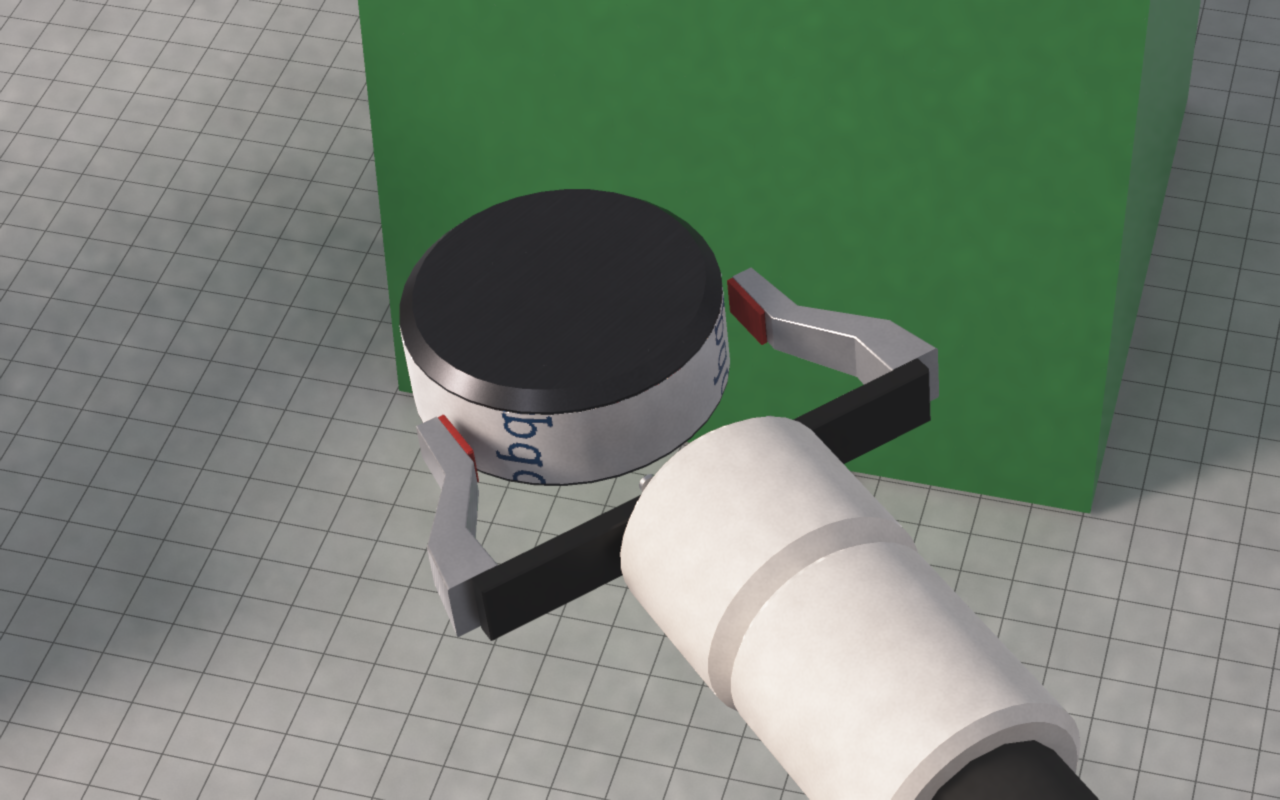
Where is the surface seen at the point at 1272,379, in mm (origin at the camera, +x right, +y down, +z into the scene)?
(397, -13, 1881)

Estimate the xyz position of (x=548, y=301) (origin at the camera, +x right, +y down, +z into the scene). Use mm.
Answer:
(-24, -25, 775)

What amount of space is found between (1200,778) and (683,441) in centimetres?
94.4

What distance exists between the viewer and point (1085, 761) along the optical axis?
166.0cm

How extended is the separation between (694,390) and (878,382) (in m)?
0.049

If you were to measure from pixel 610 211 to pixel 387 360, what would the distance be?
112.4 centimetres

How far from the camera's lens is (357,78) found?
2128 mm

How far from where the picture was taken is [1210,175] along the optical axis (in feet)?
6.655

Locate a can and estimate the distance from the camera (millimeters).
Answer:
(567,335), 765 millimeters

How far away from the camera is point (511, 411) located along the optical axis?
754 mm

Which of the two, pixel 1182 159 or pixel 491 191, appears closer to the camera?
pixel 491 191

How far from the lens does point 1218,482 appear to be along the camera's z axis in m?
1.816

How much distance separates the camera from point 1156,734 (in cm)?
167.3

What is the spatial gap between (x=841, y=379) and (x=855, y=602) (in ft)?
3.611

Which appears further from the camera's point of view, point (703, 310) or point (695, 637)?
point (703, 310)

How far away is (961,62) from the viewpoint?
159.4 cm

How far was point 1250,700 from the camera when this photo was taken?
169.0 cm

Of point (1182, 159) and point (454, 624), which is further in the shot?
point (1182, 159)
